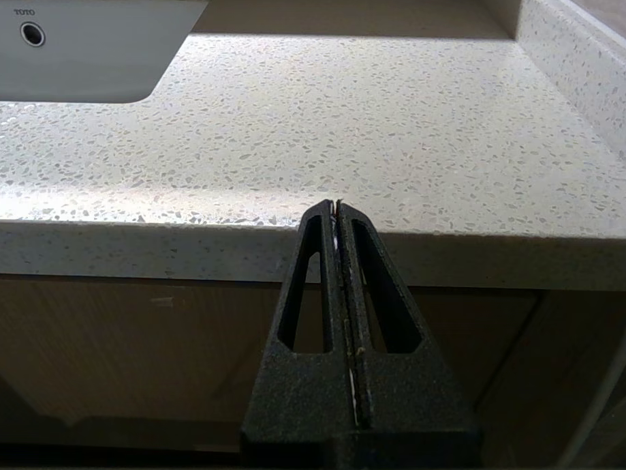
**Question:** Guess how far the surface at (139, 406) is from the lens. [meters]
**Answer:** Around 0.331 meters

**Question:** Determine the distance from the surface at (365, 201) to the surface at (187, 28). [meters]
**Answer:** Around 0.435 meters

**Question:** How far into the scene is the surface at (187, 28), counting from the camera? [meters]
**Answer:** Around 0.547 meters

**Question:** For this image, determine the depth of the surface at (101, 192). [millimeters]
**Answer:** Around 232 millimeters

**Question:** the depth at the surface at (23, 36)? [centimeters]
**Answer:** Around 56.1 centimeters

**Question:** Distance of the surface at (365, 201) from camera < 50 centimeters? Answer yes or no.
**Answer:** Yes

